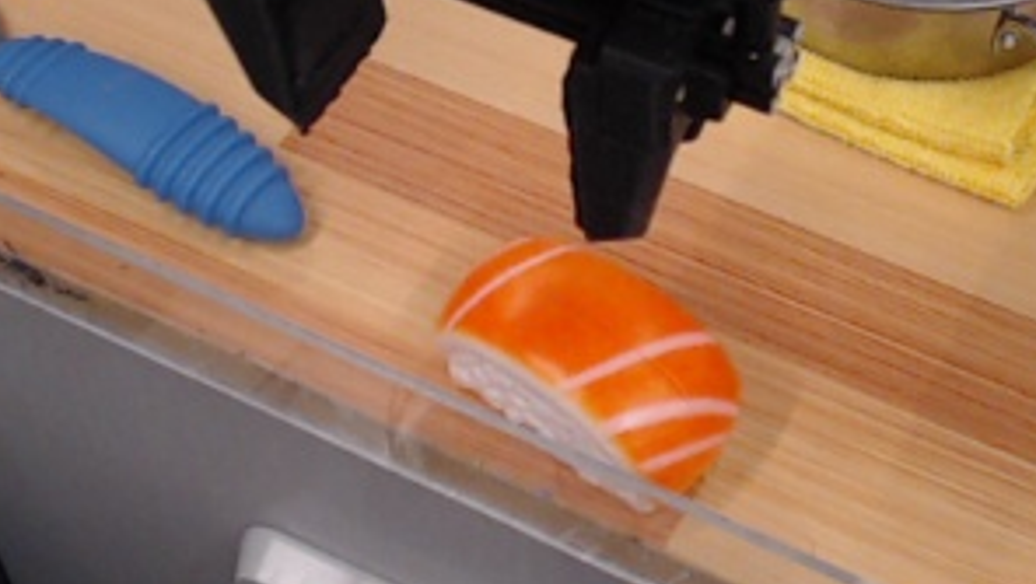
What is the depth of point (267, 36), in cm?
31.6
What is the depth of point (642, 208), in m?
0.307
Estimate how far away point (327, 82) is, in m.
0.339
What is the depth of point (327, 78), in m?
0.338
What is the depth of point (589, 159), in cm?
30.0
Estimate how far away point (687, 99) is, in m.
0.291
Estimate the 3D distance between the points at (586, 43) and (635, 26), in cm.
0.8
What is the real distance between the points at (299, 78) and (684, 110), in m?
0.069
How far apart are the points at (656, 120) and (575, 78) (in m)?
0.012
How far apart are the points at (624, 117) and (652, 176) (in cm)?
1.4
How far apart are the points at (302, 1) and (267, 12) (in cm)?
1.0
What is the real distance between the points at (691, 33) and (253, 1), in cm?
6.9
